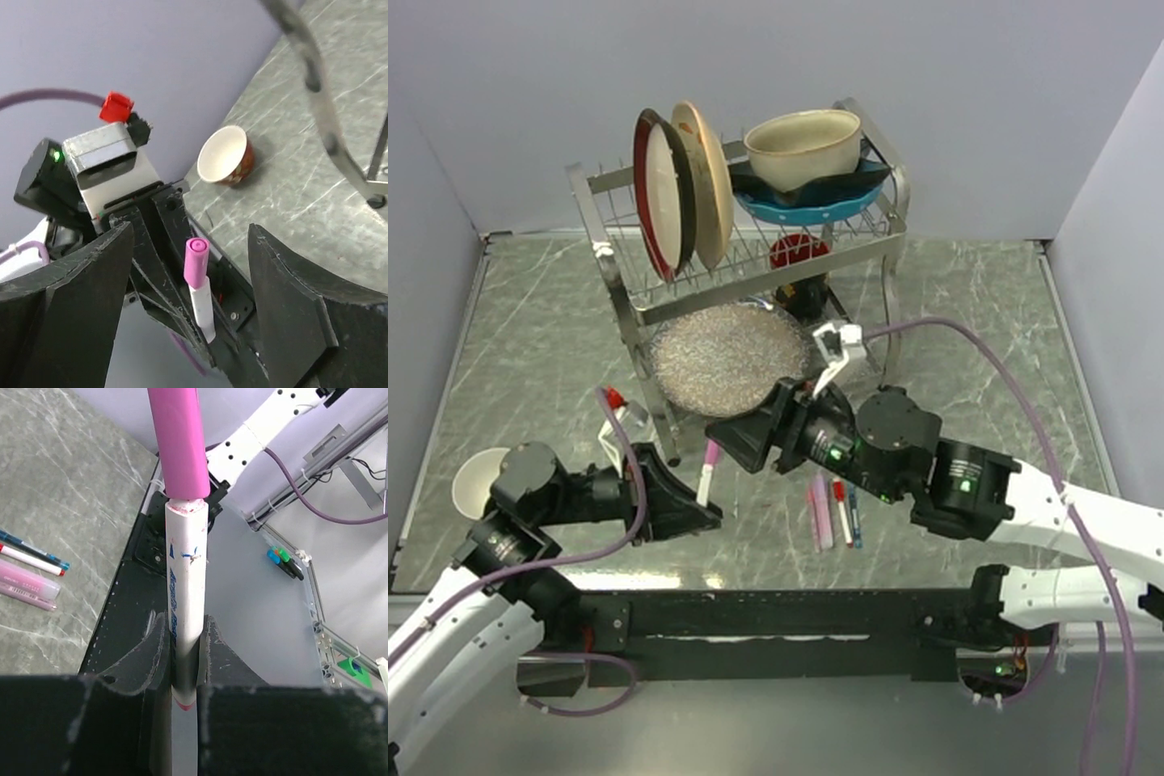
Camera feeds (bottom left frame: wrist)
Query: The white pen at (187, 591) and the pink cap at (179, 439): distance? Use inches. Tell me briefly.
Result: The white pen at (187, 591) and the pink cap at (179, 439) are 1.7 inches apart.
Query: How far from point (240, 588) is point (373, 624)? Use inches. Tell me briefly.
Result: The distance separating point (373, 624) and point (240, 588) is roughly 36.8 inches.
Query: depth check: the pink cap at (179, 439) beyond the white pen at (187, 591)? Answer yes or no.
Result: No.
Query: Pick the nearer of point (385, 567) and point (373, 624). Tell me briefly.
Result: Between point (373, 624) and point (385, 567), the nearer to the camera turns out to be point (385, 567).
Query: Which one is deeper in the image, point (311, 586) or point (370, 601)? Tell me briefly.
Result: For point (370, 601) versus point (311, 586), the deeper object is point (370, 601).
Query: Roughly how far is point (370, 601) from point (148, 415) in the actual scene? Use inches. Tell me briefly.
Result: The real-world distance between point (370, 601) and point (148, 415) is approximately 40.6 inches.
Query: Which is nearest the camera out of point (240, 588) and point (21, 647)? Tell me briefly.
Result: In the depth comparison of point (240, 588) and point (21, 647), the closer one is point (21, 647).
